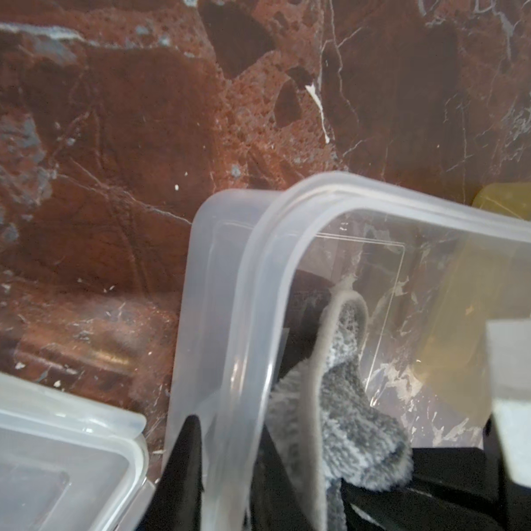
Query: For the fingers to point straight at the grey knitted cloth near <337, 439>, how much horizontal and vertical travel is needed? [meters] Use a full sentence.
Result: Move 0.043 m to the right and 0.022 m down to align with the grey knitted cloth near <337, 439>.
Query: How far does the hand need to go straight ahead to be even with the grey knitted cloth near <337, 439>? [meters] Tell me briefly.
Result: Around 0.013 m to go.
